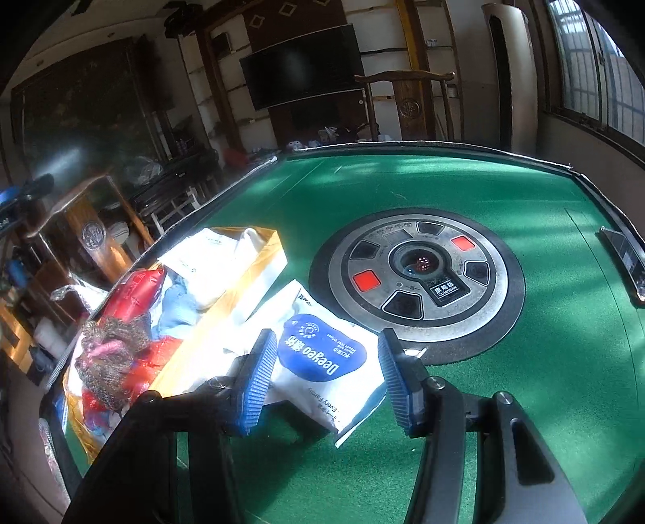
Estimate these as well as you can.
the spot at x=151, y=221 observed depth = 155 centimetres
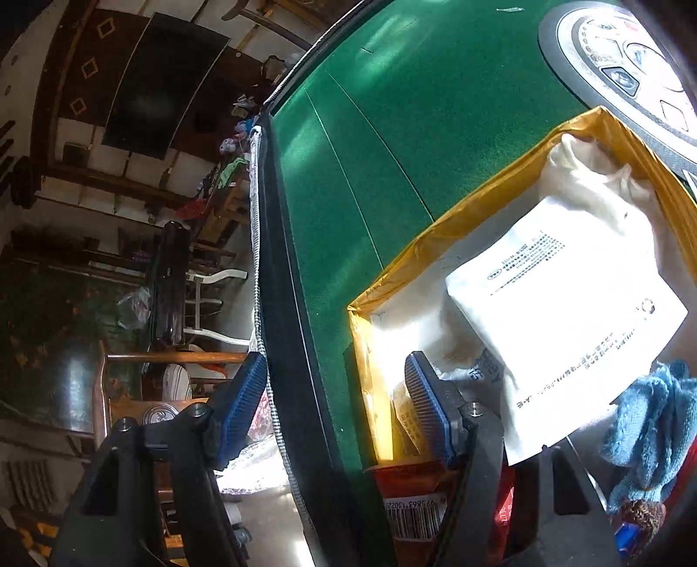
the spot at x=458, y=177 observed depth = 14 centimetres
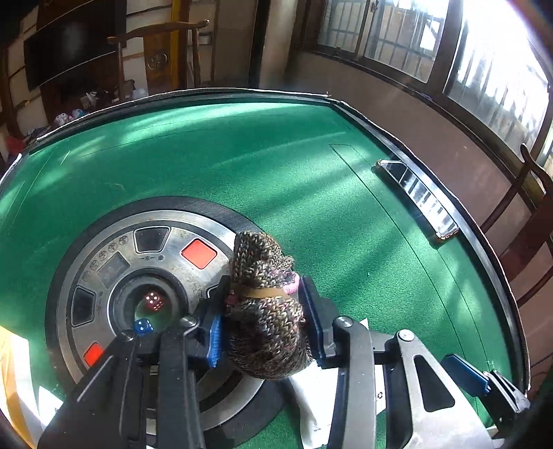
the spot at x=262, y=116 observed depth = 35 centimetres
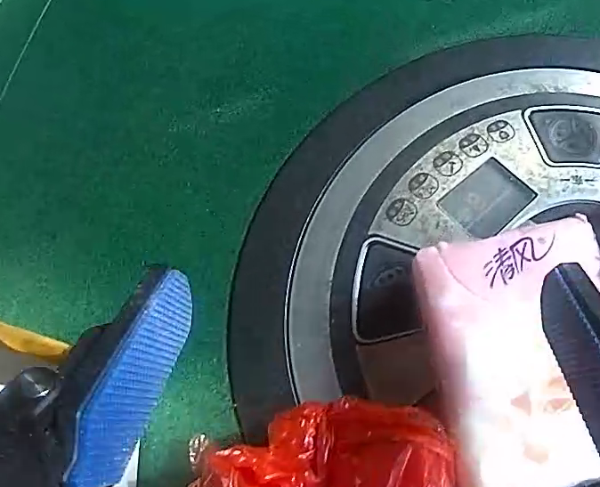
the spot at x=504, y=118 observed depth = 19 centimetres
